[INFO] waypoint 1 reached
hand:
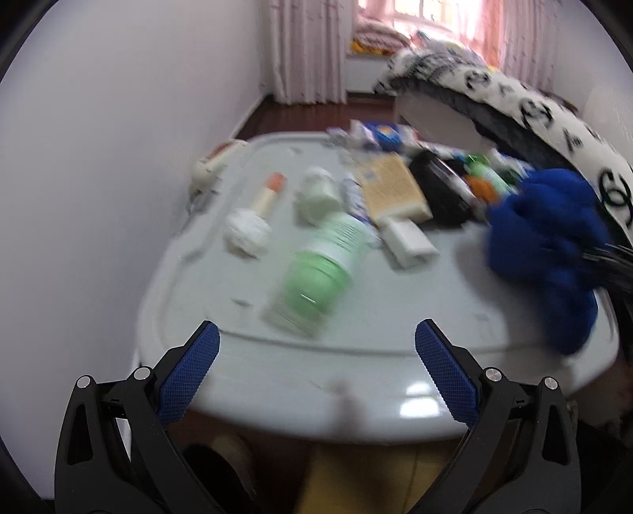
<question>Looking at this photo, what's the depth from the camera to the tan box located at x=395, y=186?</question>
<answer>About 26.4cm</answer>
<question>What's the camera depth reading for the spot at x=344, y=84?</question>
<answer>About 156.9cm</answer>
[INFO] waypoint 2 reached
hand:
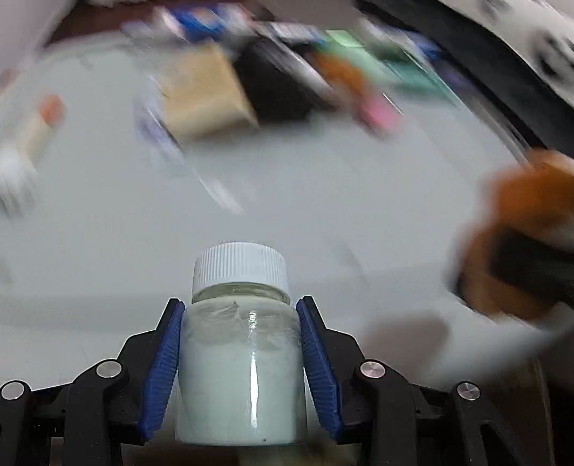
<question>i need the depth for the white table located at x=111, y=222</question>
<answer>About 19.6cm</answer>
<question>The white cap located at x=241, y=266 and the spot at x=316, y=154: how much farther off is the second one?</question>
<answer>About 15.7cm</answer>
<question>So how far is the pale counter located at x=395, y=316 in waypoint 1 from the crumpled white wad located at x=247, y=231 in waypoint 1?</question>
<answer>About 15.2cm</answer>
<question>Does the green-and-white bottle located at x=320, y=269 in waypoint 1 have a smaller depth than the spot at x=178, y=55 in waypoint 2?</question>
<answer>Yes</answer>
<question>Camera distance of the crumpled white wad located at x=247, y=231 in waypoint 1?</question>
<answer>About 22.0cm</answer>
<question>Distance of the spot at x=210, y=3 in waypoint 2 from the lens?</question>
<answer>About 148.9cm</answer>
